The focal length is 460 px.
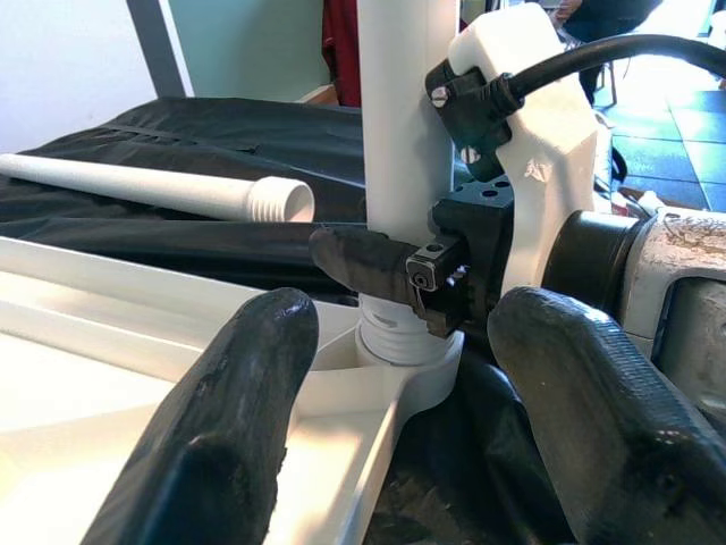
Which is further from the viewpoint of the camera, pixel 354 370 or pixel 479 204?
pixel 354 370

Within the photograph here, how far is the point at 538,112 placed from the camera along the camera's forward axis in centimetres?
12.6

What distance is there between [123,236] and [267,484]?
295 mm

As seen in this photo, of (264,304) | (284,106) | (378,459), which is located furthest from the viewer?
(284,106)

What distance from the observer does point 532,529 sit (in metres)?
0.16

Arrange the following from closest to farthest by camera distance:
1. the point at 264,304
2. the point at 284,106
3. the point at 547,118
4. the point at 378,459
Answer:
1. the point at 264,304
2. the point at 547,118
3. the point at 378,459
4. the point at 284,106

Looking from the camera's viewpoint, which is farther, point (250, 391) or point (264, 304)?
point (264, 304)

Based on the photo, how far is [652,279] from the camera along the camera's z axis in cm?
12.1

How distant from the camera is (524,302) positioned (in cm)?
8.9

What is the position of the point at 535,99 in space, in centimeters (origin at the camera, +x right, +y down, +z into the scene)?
(4.7, -4.8, 12.8)

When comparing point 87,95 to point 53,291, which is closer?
point 53,291

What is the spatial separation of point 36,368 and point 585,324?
0.834 feet

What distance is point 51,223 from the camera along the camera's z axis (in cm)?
33.9

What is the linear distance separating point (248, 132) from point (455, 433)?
1.452 ft

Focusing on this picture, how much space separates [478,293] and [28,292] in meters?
0.27

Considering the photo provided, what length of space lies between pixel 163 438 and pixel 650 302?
0.400ft

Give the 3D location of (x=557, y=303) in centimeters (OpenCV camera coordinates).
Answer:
(3.4, 0.5, 8.1)

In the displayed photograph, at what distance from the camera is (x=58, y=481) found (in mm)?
187

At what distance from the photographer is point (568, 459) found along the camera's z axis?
0.239 ft

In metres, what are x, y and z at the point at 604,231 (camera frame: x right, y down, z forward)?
(0.070, -0.012, 0.136)

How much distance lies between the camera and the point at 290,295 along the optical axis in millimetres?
92

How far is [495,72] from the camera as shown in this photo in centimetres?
12.0

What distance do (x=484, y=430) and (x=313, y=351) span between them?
4.66 inches
